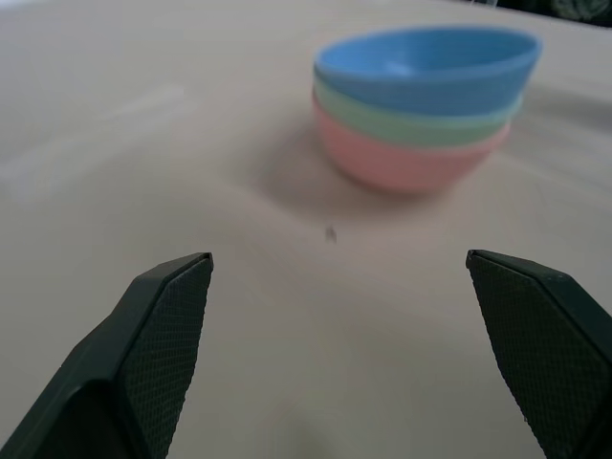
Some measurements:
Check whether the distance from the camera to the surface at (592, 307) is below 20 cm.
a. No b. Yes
b.
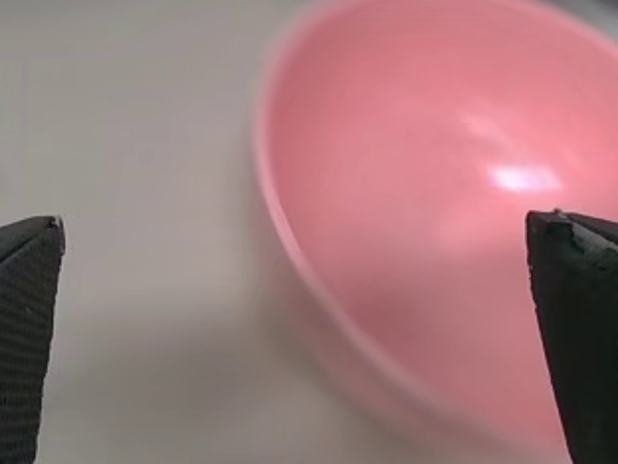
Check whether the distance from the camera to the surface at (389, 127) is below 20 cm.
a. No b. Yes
a.
